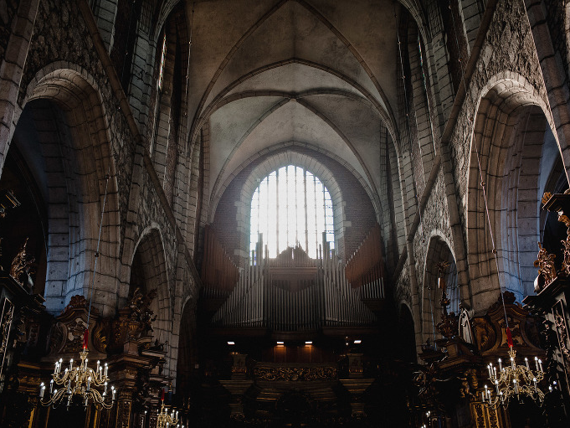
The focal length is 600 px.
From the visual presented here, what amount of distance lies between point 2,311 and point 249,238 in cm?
1738

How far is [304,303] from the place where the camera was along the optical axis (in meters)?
19.1

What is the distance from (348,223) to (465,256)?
492 inches

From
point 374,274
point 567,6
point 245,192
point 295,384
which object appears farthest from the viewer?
point 245,192

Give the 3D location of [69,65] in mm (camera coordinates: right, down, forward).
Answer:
(-3207, -2208, 8868)

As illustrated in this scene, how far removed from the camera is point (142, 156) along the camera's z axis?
40.5ft

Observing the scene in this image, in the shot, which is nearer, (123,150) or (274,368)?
(123,150)

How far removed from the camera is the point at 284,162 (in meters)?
25.2

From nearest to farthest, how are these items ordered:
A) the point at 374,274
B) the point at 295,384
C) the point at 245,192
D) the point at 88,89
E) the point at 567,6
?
the point at 567,6 < the point at 88,89 < the point at 295,384 < the point at 374,274 < the point at 245,192

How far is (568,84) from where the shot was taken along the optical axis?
6.98m

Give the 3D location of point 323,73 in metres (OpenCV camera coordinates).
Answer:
(1.34, -4.89, 20.69)

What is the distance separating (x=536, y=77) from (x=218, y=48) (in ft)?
40.1

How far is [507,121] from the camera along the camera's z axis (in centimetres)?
1018

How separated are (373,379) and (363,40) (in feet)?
32.8

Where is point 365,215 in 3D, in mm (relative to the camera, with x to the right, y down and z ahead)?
(3179, 66, 23569)

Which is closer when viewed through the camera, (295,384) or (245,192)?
(295,384)

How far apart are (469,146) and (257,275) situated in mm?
10449

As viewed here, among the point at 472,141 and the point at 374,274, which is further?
the point at 374,274

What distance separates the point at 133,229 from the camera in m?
11.4

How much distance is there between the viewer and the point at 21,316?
738cm

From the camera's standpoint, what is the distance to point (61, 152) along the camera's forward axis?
10414 mm

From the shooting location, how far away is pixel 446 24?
13.5 metres

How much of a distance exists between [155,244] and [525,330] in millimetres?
8373
